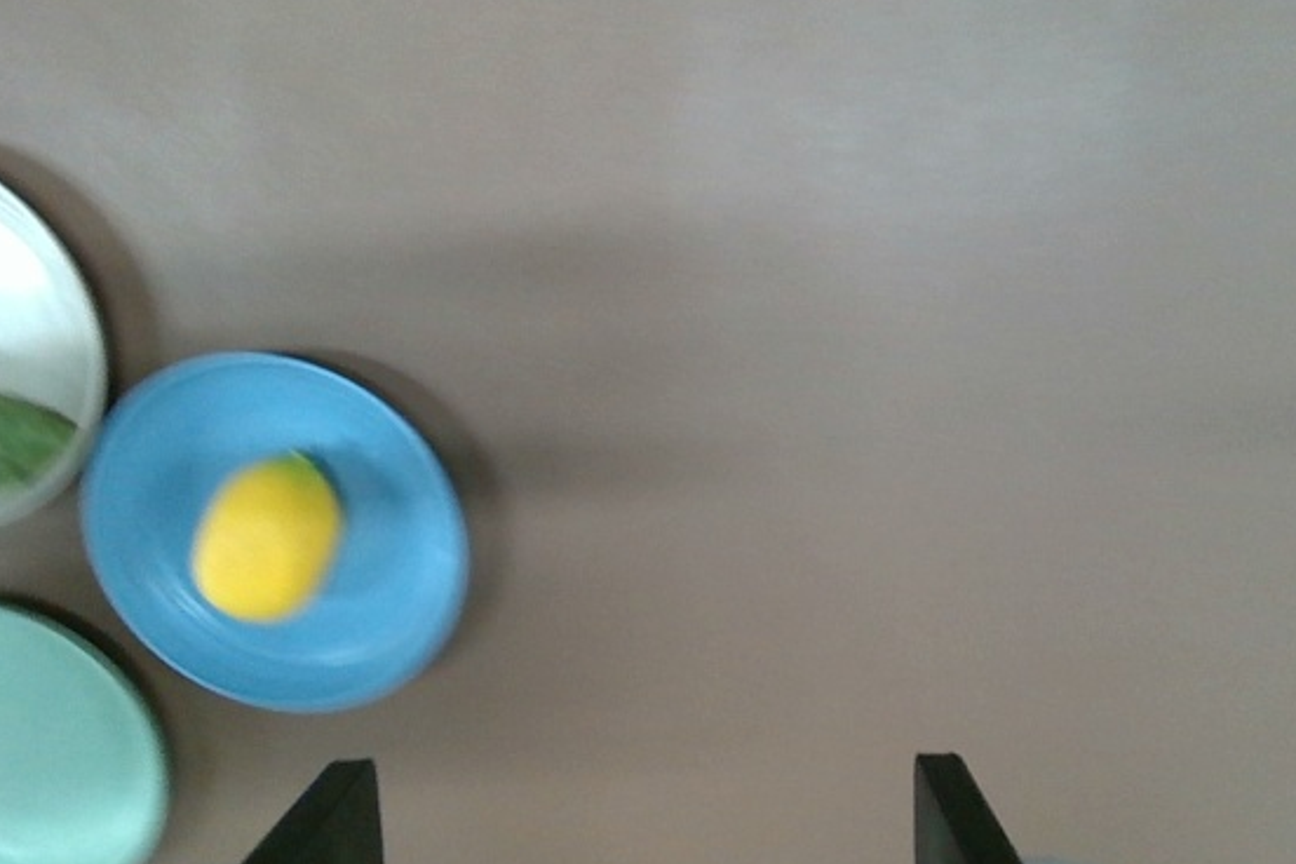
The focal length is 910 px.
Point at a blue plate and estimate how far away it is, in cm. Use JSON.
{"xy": [221, 412], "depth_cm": 48.2}
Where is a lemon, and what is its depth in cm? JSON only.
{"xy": [273, 522], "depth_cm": 43.7}
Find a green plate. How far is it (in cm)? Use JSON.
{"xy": [59, 761], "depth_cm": 54.0}
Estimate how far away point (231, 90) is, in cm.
44.9
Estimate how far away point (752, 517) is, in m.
0.497
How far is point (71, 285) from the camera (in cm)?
46.0
